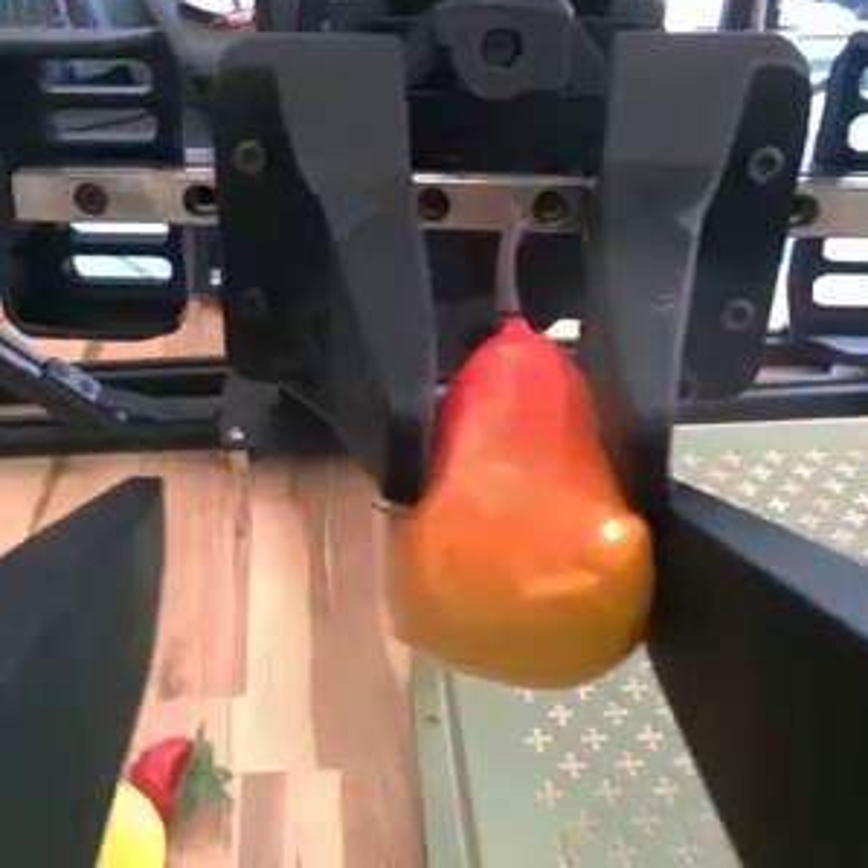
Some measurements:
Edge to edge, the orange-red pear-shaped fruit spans 22mm.
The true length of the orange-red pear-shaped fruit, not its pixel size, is 31mm.
